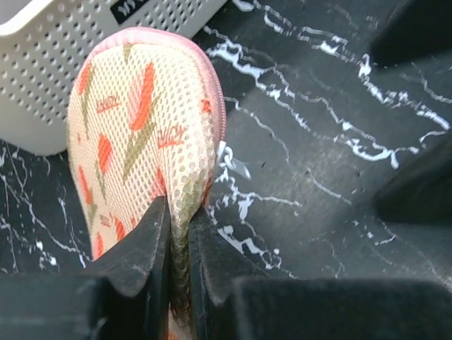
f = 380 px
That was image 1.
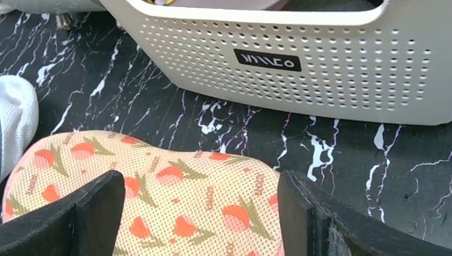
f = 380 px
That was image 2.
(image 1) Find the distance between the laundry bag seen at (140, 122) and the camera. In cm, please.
15.3

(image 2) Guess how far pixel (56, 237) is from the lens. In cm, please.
8.4

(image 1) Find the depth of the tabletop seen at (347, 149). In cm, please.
33.1

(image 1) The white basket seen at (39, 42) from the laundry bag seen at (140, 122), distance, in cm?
15.2

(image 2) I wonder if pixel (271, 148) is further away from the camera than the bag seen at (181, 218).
yes

